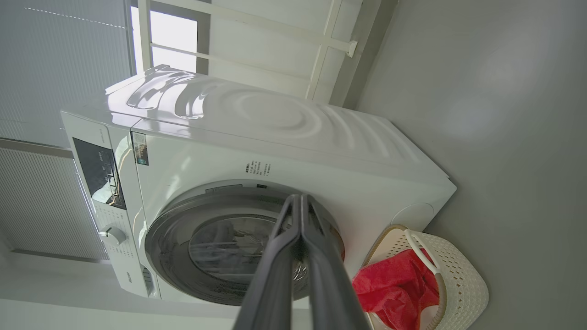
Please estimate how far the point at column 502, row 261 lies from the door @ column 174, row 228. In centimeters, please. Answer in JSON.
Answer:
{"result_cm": 64.3}
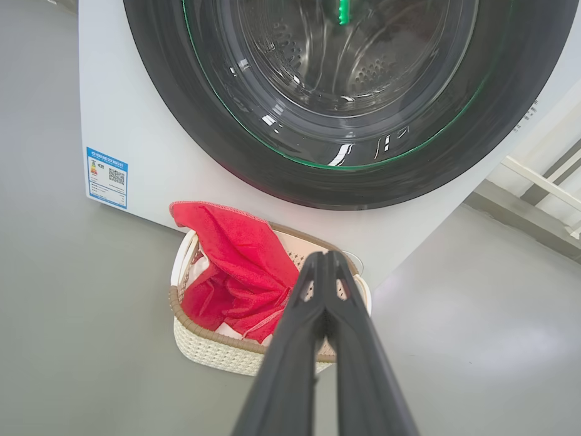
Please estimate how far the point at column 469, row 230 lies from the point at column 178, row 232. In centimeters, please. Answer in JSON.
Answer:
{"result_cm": 107.4}
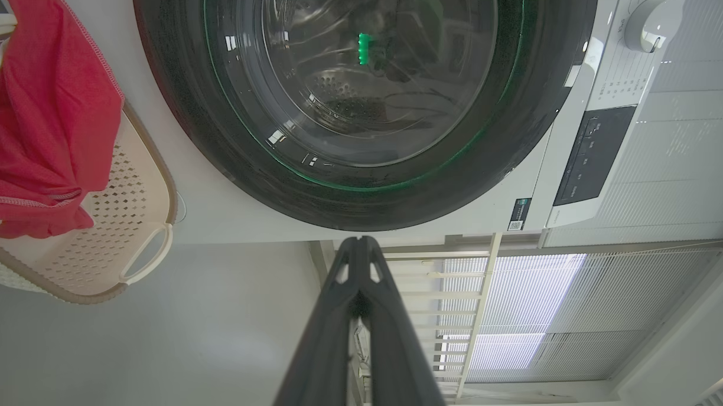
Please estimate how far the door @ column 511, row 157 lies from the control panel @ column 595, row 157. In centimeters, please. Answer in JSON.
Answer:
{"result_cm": 17.6}
